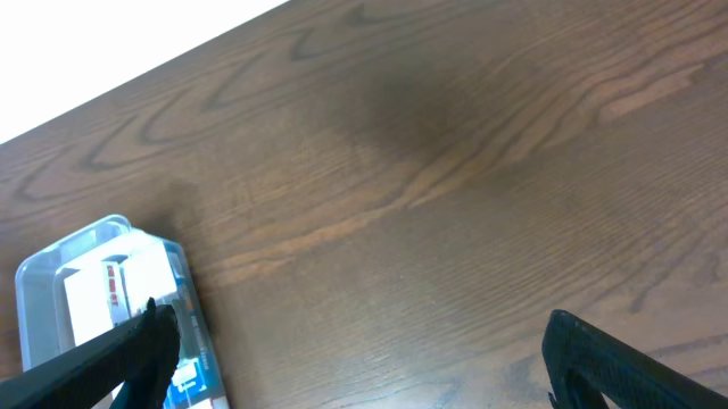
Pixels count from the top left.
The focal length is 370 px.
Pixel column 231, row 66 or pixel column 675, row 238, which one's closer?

Pixel column 675, row 238

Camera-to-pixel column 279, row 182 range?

Approx. 44.9 centimeters

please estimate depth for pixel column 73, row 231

Approx. 49.1 centimeters

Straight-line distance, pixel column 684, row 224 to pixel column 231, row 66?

Approx. 55.6 centimeters

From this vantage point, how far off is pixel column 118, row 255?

Approx. 41.5 centimeters

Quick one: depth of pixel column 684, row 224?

Approx. 35.0 centimeters

